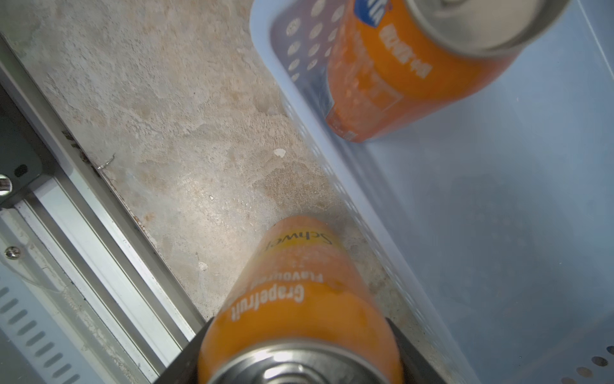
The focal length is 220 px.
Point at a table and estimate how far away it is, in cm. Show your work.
Pixel: (185, 139)
Endpoints: (151, 242), (300, 137)
Size in pixels = √((300 − 151)² + (242 − 137)²) = 182 px
Actual size ≈ 15.1 cm
Distance = focal length × actual size ÷ size in pixels = 220 × 15.1 ÷ 182 = 18.3 cm
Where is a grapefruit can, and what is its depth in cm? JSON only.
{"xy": [292, 292], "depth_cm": 6.5}
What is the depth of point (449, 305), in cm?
19.3
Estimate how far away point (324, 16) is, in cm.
11.0
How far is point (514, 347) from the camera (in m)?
0.197
